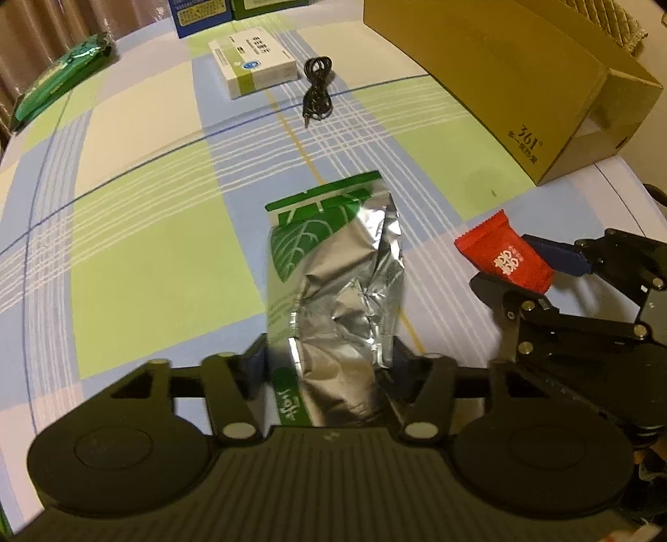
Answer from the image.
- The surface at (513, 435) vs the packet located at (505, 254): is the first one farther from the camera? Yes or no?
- no
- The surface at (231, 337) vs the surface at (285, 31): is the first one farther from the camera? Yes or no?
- no
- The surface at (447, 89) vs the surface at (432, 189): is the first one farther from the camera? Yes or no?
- yes
